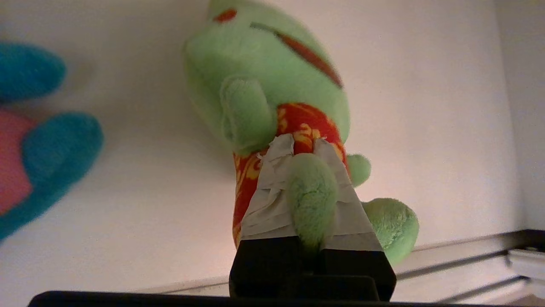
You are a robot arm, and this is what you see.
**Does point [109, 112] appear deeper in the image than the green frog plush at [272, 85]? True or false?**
true

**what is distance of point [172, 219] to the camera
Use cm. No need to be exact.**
about 19 cm

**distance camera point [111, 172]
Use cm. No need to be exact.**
about 17 cm

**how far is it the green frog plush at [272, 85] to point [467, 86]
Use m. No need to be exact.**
about 0.38 m

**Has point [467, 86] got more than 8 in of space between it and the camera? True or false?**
true

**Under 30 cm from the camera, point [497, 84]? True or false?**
false

